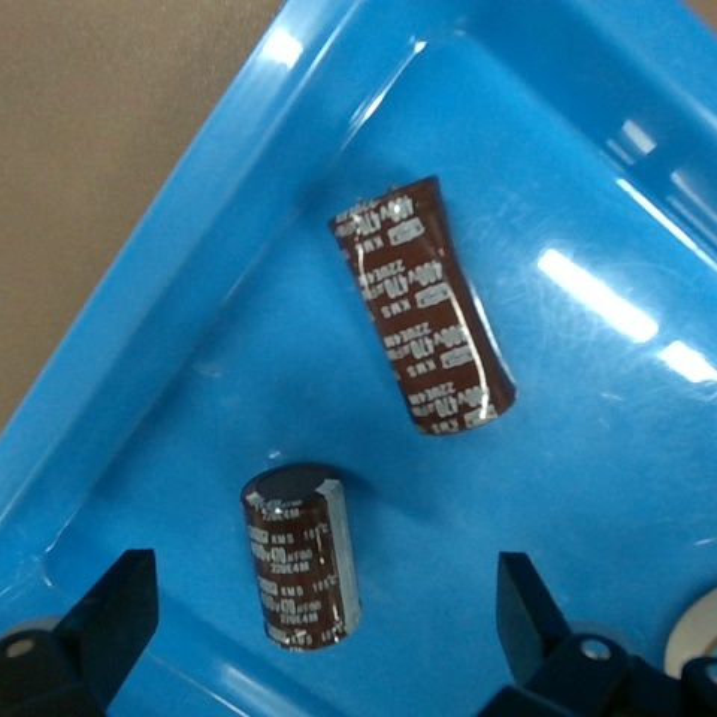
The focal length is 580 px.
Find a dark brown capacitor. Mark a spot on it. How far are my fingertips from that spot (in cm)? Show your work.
Where the fingertips would meet: at (326, 583), depth ≈ 16.4 cm
Dark brown capacitor: at (393, 238), depth ≈ 13.3 cm
Forward = object depth − fingertip depth = 13.3 − 16.4 = -3.1 cm
Right of the fingertips ≈ 1.7 cm
Down from the fingertips ≈ -9.1 cm
Straight-line distance = √(forward² + right² + down²) = √((-3.1)² + 1.7² + (-9.1)²) = 9.8 cm
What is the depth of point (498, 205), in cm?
15.7
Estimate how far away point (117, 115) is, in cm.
15.8
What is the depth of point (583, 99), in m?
0.14
